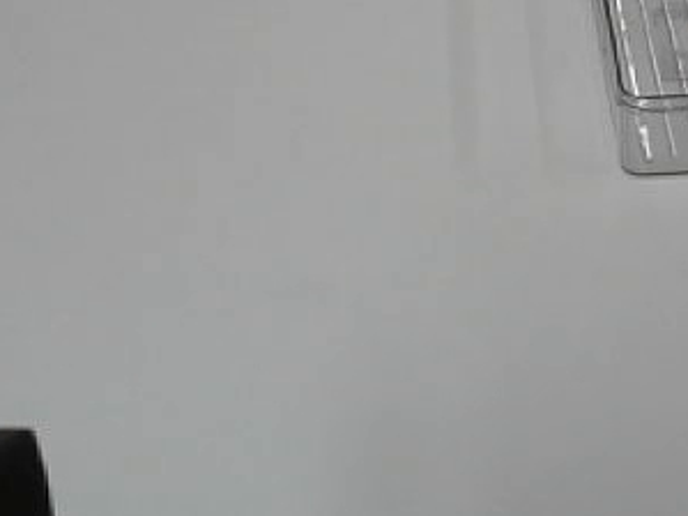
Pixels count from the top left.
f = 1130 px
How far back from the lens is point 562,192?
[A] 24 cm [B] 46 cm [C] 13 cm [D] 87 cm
[B]
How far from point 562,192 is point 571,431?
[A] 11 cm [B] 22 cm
[A]
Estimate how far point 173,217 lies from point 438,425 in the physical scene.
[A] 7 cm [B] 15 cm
[B]
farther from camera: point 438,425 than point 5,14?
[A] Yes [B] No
[B]
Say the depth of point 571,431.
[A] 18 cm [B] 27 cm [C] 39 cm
[C]
